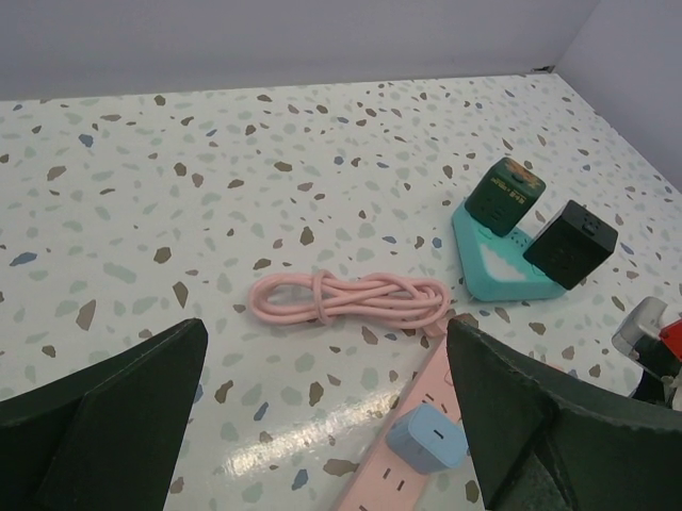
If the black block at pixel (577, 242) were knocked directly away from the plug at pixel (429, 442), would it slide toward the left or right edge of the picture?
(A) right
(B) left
(A)
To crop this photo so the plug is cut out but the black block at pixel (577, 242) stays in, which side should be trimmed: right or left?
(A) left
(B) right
(A)
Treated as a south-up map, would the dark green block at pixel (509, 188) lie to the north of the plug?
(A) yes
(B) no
(B)
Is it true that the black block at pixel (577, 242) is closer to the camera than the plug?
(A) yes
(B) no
(B)
